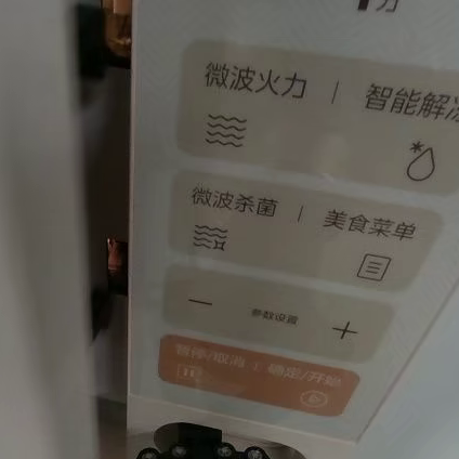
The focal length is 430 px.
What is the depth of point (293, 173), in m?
0.089
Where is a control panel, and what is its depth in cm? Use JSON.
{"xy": [286, 217], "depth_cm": 9.6}
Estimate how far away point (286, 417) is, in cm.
13.9
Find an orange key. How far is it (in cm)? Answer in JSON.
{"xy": [259, 375], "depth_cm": 12.9}
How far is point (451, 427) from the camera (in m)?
0.226
